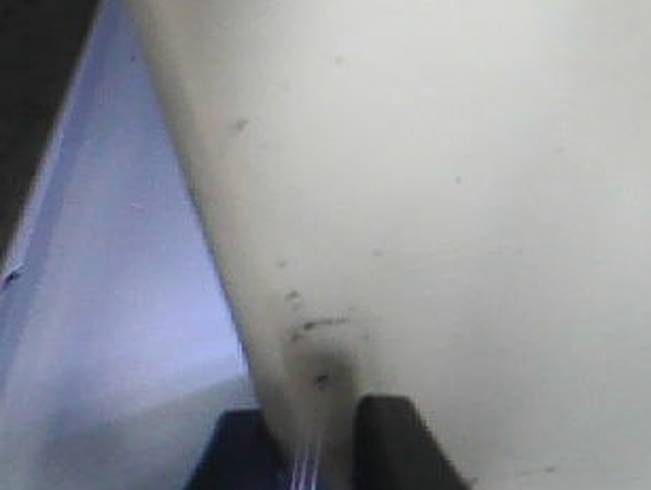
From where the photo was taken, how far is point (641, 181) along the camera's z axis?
0.447ft

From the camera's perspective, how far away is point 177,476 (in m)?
0.224

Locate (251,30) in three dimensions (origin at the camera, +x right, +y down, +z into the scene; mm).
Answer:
(-9, -25, 119)

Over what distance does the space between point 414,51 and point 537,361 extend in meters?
0.044

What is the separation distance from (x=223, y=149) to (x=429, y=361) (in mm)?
38

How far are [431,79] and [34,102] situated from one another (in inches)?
5.25

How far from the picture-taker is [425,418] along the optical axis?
133 mm

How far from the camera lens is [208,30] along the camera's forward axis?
0.118 metres

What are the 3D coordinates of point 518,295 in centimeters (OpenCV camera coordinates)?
(2.5, 0.7, 13.5)

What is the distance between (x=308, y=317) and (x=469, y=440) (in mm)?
28

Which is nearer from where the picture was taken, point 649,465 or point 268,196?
point 268,196

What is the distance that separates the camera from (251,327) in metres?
0.124

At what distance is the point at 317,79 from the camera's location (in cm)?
12.3

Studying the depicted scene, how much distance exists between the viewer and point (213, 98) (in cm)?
12.0

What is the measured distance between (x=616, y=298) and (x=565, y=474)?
2.5 centimetres

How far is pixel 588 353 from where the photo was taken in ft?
0.457

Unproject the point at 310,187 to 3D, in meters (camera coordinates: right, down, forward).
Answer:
(-0.002, -0.007, 0.125)

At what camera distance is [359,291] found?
129 mm

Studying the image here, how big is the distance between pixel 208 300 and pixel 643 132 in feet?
0.368
